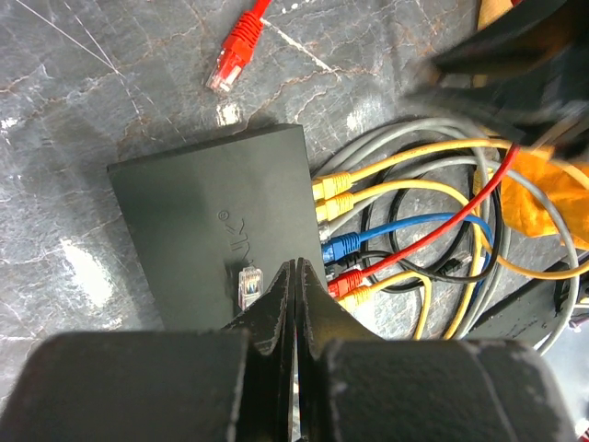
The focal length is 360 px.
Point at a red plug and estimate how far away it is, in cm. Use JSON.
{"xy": [236, 54], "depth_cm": 18.5}
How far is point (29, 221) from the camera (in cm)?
17.0
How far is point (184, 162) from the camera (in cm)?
17.1
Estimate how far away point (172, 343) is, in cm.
3.3
